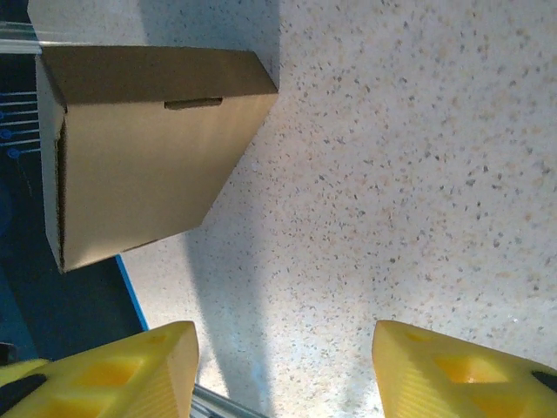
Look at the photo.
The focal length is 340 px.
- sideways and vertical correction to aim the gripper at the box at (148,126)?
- left 8 cm and up 3 cm
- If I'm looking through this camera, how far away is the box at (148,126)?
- roughly 20 cm
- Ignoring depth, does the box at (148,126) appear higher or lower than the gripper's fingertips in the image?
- higher
